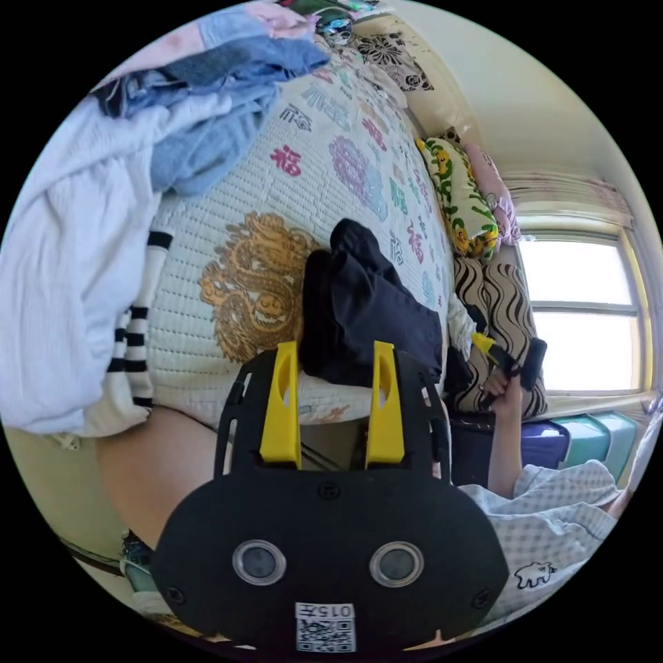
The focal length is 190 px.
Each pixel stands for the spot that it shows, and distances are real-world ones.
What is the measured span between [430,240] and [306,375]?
660 millimetres

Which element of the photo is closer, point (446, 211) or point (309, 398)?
point (309, 398)

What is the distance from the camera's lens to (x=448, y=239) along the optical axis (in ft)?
3.340

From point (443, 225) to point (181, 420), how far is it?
1313mm

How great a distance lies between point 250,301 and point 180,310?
59mm

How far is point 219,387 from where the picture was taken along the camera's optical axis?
13.4cm

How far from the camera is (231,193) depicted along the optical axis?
0.131 m

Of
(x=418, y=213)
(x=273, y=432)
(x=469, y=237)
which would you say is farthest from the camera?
(x=469, y=237)

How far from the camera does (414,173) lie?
21.83 inches

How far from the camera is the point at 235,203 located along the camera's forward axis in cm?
13.6

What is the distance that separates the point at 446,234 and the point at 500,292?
0.490m

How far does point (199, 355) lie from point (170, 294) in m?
0.048

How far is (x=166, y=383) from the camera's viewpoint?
10.0cm

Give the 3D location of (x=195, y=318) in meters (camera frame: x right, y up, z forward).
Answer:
(-0.099, 0.014, 0.116)

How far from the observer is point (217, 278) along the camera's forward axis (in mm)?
130

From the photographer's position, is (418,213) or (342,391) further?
(418,213)

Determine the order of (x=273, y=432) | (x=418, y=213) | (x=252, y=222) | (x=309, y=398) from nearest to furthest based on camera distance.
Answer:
(x=273, y=432), (x=252, y=222), (x=309, y=398), (x=418, y=213)

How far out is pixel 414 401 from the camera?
7.9 cm

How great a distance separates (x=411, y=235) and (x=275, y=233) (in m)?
0.401

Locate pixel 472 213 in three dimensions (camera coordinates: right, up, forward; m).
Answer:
(0.790, 0.720, 0.808)

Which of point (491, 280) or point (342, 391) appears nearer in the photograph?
point (342, 391)

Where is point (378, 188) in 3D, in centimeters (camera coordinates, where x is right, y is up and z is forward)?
(8.8, 30.8, 32.3)

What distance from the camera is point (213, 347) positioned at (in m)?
0.127
